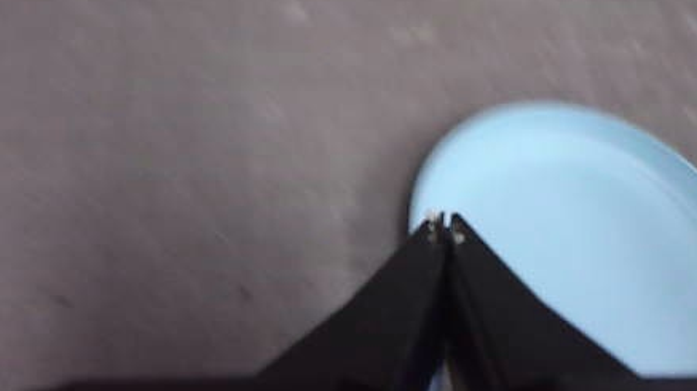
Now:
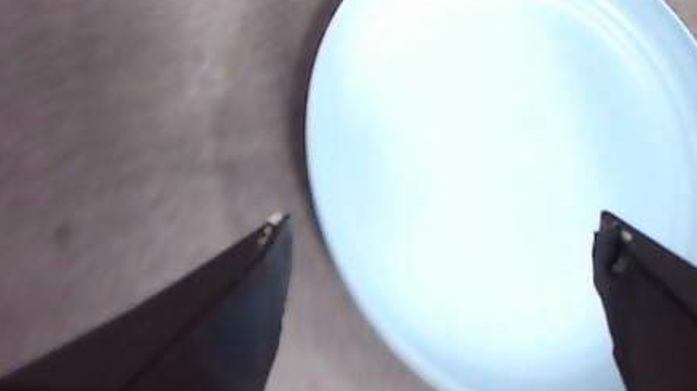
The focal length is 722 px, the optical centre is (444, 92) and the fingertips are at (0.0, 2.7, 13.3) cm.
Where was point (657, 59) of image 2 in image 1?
[696, 214]
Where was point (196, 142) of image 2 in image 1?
[336, 246]
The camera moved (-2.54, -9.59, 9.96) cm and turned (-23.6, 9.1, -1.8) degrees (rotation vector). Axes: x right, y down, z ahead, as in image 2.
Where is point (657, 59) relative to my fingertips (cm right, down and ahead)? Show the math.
Same point in image 1: (696, 214)
Lens distortion: small
Without the rotation = (696, 214) rotated by (23.6, -9.1, 1.8) degrees = (575, -82)
Parallax in y = -82 - 59 = -141 px
Pixels from centre = -82 - 92 = -174 px
Depth = (focal length · move down - pixels from centre · move ahead) / parallax = (722 · (-9.59) - (-174) · 9.96) / (-141) = (-6923.98 - (-1733.04)) / (-141) = -5190.94 / (-141) = 36.8 cm
Right of the camera = (x - centre x) · depth / focal length = (657 - 444) · 36.8 / 722 = 10.9 cm
Down from the camera = (y - centre y) · depth / focal length = (59 - 92) · 36.8 / 722 = -1.7 cm
Offset = (right, down, depth) - fingertips = (10.9, -1.7, 36.8) - (0.0, 2.7, 13.3) = (10.9, -4.4, 23.5) cm
Would the fingertips close on that exact spot? no
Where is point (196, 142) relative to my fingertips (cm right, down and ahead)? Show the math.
Same point in image 1: (336, 246)
Lens distortion: small
Without the rotation = (336, 246) rotated by (23.6, -9.1, 1.8) degrees = (213, -62)
Parallax in y = -62 - 142 = -204 px
Pixels from centre = -62 - 92 = -154 px
Depth = (focal length · move down - pixels from centre · move ahead) / parallax = (722 · (-9.59) - (-154) · 9.96) / (-204) = (-6923.98 - (-1533.84)) / (-204) = -5390.14 / (-204) = 26.4 cm
Right of the camera = (x - centre x) · depth / focal length = (196 - 444) · 26.4 / 722 = -9.1 cm
Down from the camera = (y - centre y) · depth / focal length = (142 - 92) · 26.4 / 722 = 1.8 cm
Offset = (right, down, depth) - fingertips = (-9.1, 1.8, 26.4) - (0.0, 2.7, 13.3) = (-9.1, -0.9, 13.1) cm
Would the fingertips close on that exact spot? no
